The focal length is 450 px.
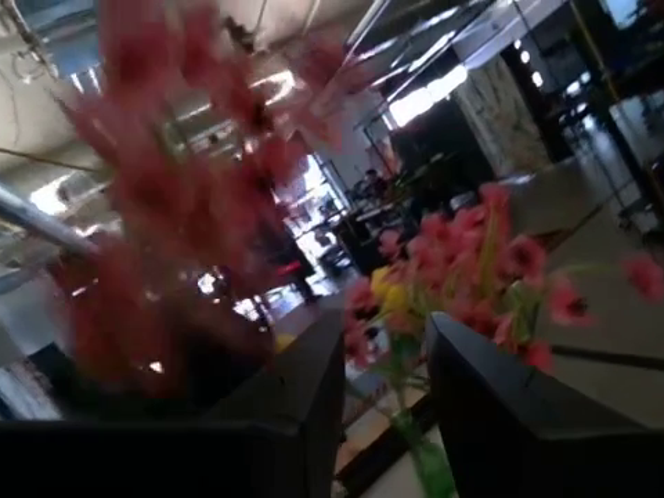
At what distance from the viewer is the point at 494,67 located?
5.481 metres

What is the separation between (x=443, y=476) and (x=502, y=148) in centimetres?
548.1

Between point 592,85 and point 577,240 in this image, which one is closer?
point 592,85

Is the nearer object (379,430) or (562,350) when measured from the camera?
(379,430)

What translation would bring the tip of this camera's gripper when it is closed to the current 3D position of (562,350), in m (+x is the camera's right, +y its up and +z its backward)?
(1.144, -0.492, -2.106)

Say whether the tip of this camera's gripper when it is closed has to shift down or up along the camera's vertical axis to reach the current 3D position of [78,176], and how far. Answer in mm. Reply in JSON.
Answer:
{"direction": "up", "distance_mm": 733}

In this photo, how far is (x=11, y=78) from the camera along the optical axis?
126.27 inches

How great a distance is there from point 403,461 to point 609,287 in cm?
227.4

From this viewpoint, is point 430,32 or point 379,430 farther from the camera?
point 430,32

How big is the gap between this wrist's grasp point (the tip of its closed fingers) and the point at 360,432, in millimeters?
858

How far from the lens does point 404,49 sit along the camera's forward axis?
550.8cm

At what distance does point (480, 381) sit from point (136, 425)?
0.053m

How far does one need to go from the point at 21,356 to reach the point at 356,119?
178.99 inches

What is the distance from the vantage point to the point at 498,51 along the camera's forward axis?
5444 millimetres

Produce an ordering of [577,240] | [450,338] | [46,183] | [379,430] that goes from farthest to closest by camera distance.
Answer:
[46,183], [577,240], [379,430], [450,338]

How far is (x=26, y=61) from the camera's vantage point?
271.4 centimetres

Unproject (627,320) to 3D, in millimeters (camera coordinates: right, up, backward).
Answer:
(1436, -346, -2128)

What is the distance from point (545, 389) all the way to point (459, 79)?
5.945m

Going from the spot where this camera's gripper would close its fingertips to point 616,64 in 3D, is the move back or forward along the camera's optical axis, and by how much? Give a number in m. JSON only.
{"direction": "forward", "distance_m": 2.285}

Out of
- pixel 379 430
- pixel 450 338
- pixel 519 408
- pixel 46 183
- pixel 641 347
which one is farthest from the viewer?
pixel 46 183

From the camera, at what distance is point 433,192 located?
16.716 feet

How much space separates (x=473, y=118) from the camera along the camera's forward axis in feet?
18.097

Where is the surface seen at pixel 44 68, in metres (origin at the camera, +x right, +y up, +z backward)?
(-1.756, 1.105, -2.794)

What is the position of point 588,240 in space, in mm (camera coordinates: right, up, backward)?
(1869, 66, -3208)

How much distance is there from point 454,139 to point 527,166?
1.047m

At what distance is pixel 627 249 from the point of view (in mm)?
2744

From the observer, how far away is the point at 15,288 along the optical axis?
4986 millimetres
